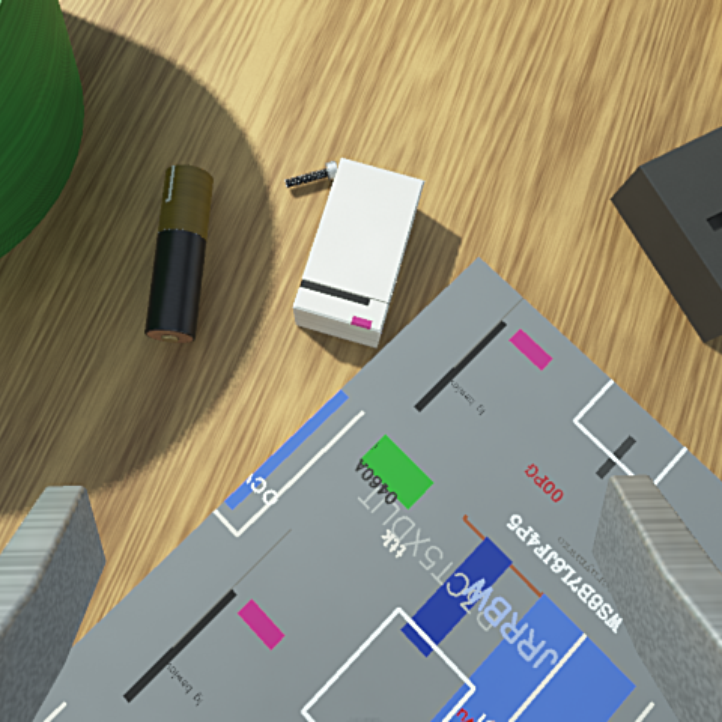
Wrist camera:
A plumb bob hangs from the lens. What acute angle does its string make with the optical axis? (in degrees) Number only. 14
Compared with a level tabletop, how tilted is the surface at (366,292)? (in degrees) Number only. 0
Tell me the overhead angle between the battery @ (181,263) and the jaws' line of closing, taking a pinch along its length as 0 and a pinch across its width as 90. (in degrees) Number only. 86
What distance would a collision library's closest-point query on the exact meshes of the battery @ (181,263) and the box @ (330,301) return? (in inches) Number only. 1.4
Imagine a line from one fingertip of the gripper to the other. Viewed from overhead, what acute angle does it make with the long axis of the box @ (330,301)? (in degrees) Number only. 73
